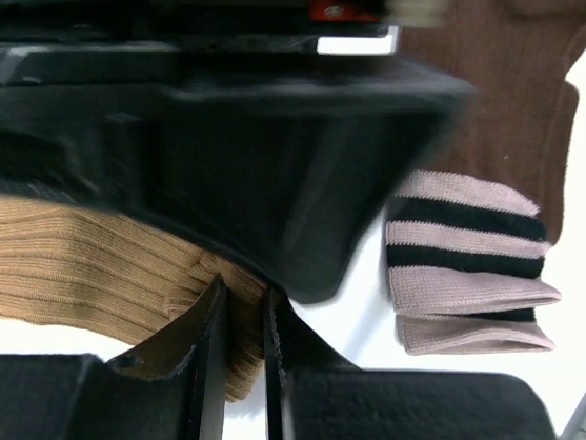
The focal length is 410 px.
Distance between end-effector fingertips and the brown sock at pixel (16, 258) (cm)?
8.3

